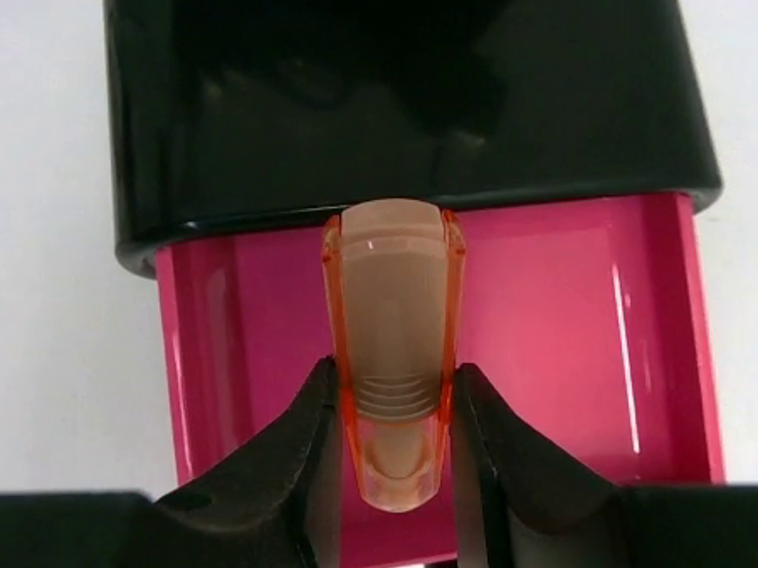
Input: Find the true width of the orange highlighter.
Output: 2.4 centimeters.
